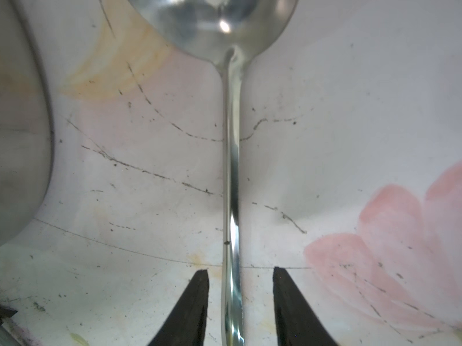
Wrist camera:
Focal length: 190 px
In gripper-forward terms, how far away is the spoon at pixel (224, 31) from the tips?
5 centimetres.
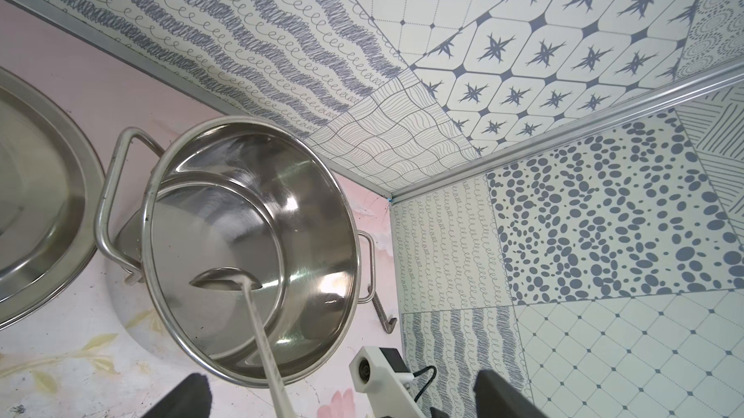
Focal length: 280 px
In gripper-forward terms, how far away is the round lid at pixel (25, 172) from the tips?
21 centimetres.
